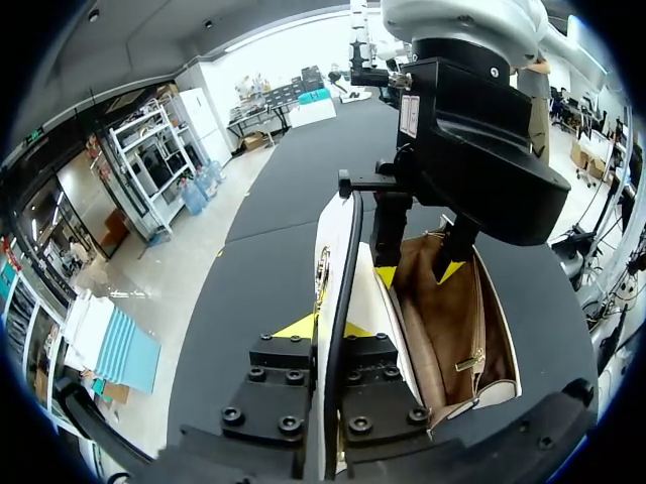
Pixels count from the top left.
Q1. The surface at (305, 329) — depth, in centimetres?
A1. About 9.5 cm.

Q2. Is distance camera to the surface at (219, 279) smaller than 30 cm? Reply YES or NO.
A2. NO.

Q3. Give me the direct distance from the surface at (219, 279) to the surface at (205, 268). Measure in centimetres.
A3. Looks like 165.4 cm.

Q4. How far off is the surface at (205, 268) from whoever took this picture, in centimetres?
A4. It's about 179.4 cm away.

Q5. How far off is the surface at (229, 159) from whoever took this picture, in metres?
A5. Somewhere near 4.543 m.

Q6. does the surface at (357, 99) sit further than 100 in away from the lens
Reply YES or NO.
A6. NO.

